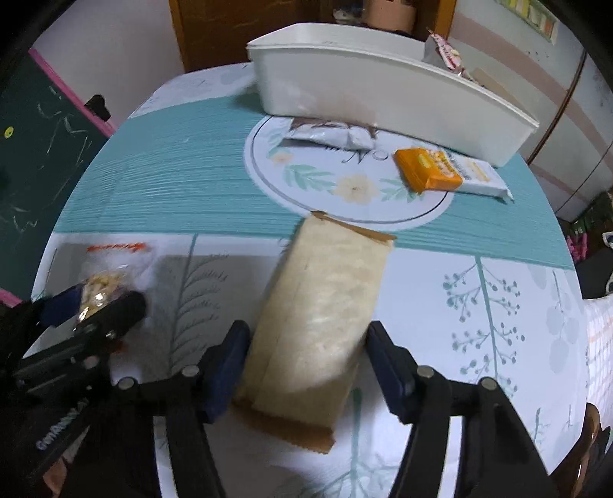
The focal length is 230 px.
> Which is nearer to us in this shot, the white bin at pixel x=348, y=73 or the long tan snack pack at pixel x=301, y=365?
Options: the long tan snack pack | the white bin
the long tan snack pack
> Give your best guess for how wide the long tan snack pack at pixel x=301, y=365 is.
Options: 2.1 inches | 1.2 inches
2.1 inches
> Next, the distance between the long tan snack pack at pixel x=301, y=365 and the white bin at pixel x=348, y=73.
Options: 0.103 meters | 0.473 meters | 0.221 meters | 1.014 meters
0.221 meters
